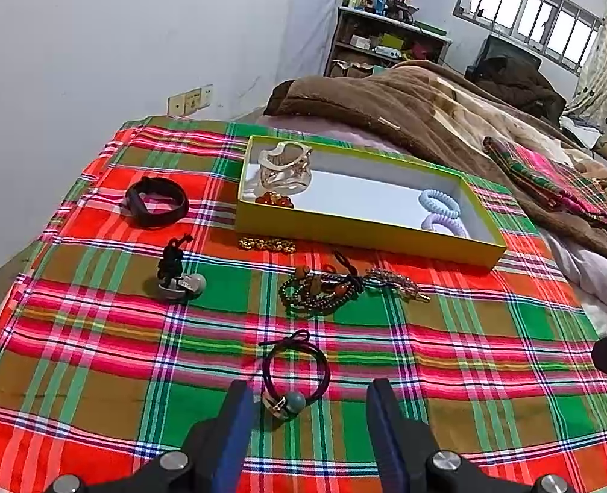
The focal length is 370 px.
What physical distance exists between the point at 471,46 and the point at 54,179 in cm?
264.1

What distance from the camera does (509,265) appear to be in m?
0.385

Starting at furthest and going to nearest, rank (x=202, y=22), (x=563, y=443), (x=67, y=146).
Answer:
1. (x=202, y=22)
2. (x=67, y=146)
3. (x=563, y=443)

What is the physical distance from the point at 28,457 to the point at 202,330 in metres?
0.146

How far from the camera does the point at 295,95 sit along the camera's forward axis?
25.13 inches

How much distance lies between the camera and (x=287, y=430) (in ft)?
0.648

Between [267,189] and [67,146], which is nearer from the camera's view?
[267,189]

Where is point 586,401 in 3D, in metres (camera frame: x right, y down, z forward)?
(0.266, 0.134, 0.247)

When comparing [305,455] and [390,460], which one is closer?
[390,460]

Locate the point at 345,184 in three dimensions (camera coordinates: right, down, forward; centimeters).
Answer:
(4.9, -7.4, 43.3)

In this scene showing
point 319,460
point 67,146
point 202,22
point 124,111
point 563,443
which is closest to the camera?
point 319,460

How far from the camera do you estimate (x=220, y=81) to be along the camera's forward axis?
1371 mm

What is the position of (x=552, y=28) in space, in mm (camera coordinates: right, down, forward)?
(1761, -1663, 1885)

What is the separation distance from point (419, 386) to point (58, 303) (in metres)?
0.267

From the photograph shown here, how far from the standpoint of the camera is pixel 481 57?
214.1 centimetres

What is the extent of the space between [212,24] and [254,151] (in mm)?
1037

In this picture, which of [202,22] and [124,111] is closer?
[124,111]

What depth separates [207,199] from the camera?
359 mm

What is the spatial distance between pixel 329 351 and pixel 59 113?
0.914 meters

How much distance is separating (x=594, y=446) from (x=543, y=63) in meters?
2.781

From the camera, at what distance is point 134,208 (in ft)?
1.011

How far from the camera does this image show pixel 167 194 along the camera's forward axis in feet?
1.135

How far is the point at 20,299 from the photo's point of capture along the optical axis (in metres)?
0.219
